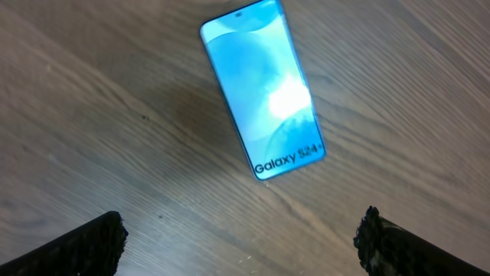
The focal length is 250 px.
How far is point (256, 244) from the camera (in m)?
0.277
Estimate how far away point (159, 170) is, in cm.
25.2
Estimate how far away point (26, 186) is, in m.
0.248
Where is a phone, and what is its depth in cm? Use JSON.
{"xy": [246, 37], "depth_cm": 22.0}
